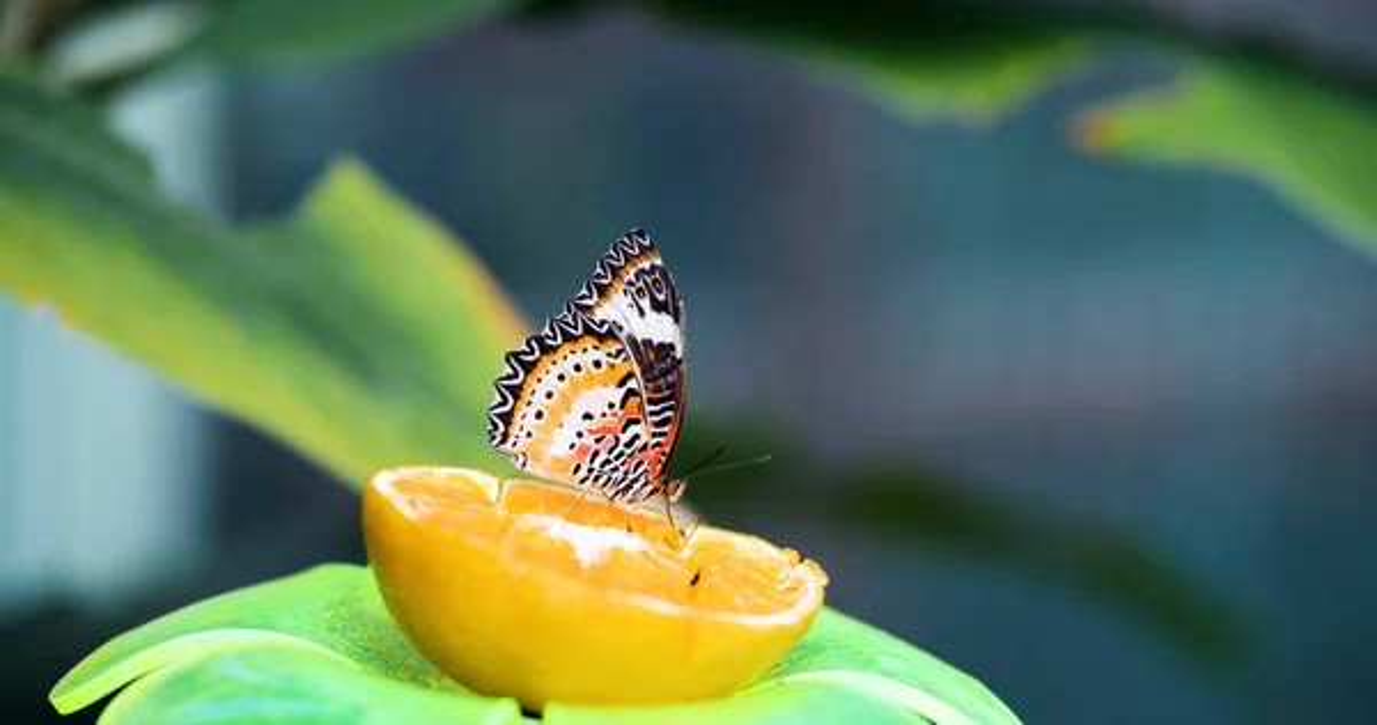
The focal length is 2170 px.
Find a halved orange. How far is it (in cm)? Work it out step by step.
Pixel: (579, 593)
Endpoints: (368, 551), (799, 634)
Span in the image = √((799 − 368)² + (634 − 551)²) = 439 px
Physical span ≈ 6.6 cm
Depth = focal length × physical span / span in the image = 2170 × 6.6 / 439 = 32.6 cm
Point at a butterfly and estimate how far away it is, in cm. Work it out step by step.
Pixel: (602, 384)
Endpoints: (570, 482), (646, 235)
Span in the image = √((646 − 570)² + (482 − 235)²) = 258 px
Physical span ≈ 4.6 cm
Depth = focal length × physical span / span in the image = 2170 × 4.6 / 258 = 38.7 cm
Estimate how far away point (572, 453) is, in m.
0.387
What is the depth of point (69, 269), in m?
0.459
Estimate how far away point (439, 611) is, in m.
0.326
